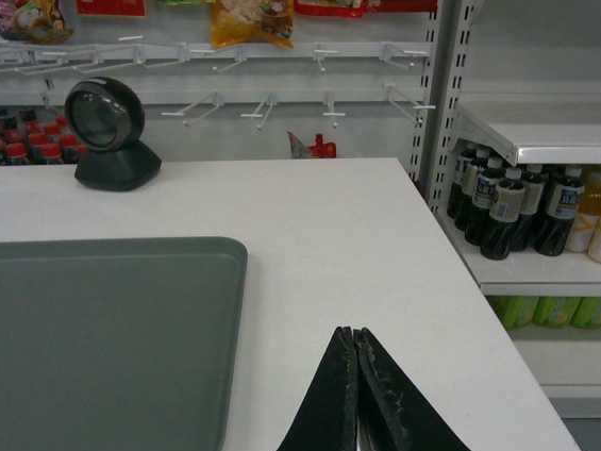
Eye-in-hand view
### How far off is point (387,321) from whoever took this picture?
34.4 centimeters.

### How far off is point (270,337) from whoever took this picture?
32.7 centimeters.

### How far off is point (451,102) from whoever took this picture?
104.5 centimeters.

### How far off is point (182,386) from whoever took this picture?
28.3 centimeters.

